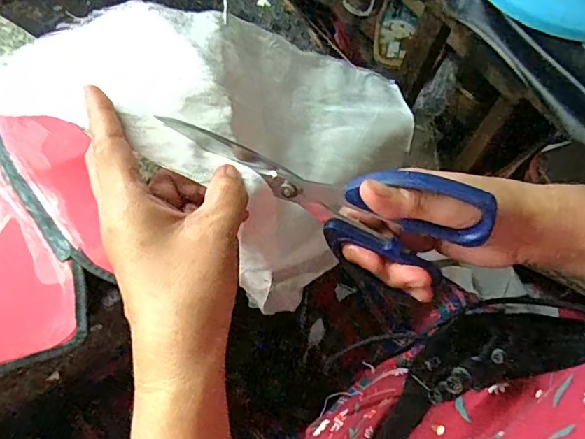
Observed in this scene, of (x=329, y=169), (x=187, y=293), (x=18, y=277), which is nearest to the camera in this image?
(x=187, y=293)

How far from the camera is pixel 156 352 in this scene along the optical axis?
213 mm

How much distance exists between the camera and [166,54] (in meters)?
0.291

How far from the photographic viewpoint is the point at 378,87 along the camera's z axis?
41.1 centimetres

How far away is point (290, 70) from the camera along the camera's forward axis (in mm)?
367

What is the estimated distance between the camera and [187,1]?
46.1cm

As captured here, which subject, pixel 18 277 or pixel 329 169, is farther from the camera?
pixel 329 169

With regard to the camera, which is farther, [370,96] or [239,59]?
[370,96]

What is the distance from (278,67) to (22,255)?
22.1 centimetres

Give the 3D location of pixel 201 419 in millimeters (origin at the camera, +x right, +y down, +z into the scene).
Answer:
(-40, 88, 212)

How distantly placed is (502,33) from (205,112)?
48.0 centimetres

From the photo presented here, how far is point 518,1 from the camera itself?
578 millimetres

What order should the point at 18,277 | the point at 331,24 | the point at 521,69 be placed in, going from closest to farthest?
the point at 18,277
the point at 521,69
the point at 331,24

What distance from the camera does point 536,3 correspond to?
569 millimetres

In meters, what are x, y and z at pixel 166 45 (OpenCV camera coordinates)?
(-0.077, -0.107, 0.295)

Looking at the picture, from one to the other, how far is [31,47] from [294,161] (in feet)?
0.610

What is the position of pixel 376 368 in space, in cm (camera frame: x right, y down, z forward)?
(7.8, 13.9, 44.8)

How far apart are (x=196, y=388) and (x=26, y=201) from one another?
206 mm

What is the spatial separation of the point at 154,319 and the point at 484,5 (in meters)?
0.588

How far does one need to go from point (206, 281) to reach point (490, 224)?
0.146 metres

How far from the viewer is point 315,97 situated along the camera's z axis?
379mm

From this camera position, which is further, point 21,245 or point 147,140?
point 21,245

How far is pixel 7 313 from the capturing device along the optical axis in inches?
11.97
